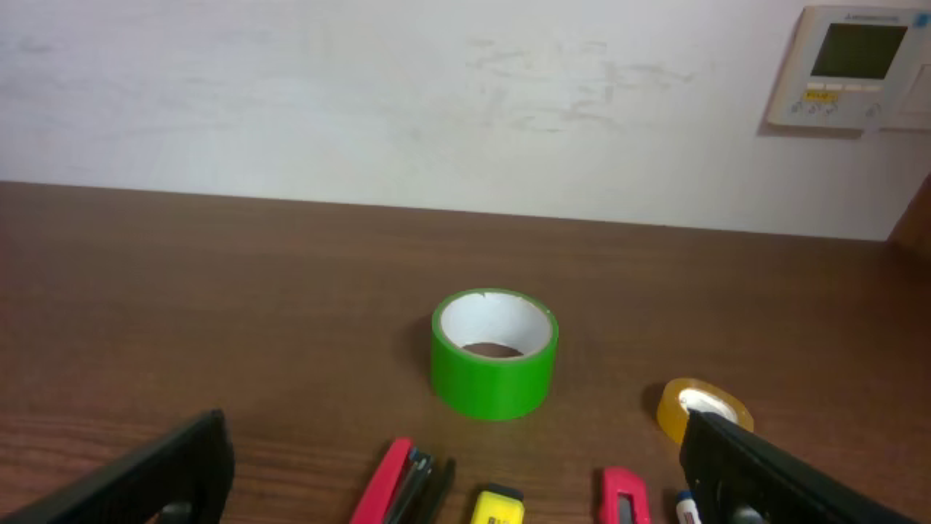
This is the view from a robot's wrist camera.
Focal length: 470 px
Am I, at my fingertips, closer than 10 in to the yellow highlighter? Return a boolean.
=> True
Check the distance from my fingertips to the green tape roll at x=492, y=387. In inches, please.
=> Approximately 8.4 in.
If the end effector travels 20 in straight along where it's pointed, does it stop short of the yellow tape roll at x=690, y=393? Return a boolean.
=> False
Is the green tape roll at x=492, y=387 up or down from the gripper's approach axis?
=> Down.
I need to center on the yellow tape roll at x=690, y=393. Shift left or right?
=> Right.
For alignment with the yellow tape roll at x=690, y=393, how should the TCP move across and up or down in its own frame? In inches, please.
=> Right 6.2 in, down 5.8 in.
